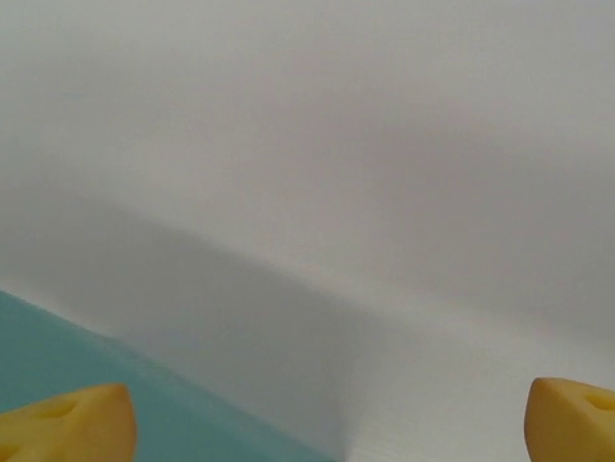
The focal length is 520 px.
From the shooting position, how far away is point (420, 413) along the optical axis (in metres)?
0.253

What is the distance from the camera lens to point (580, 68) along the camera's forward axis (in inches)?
11.91

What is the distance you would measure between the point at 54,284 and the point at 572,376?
293mm

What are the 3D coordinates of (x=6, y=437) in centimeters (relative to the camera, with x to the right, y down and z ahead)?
(-4.2, 2.9, 7.5)

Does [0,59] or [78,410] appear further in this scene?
[0,59]

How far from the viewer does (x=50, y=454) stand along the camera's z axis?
70mm

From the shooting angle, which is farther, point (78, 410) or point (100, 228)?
point (100, 228)

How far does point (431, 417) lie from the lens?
0.825 feet

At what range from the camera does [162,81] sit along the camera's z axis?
0.367 m

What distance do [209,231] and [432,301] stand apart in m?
0.136

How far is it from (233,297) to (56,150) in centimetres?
17.5

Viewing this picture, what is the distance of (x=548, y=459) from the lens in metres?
0.087

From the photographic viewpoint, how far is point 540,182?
283 mm

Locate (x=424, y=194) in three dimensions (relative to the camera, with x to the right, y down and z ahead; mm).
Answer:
(66, -21, 294)

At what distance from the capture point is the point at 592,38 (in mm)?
309

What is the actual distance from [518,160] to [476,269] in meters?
0.070

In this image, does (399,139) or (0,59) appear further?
(0,59)

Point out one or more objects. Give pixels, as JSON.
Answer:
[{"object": "paper box", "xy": [179, 438]}]
